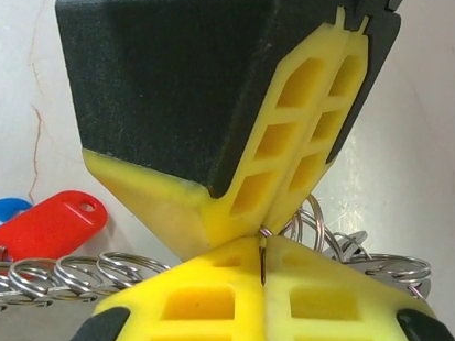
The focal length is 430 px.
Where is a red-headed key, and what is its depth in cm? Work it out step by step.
Position in the image: (58, 224)
Edge pixels: (4, 254), (101, 203)
Size in pixels = √((101 - 4)² + (254 - 203)²) = 110 px
Physical size ≈ 3.6 cm
Distance = focal length × physical size / size in pixels = 430 × 3.6 / 110 = 14.1 cm
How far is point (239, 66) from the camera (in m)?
0.07
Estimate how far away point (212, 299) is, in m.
0.07
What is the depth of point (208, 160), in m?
0.07
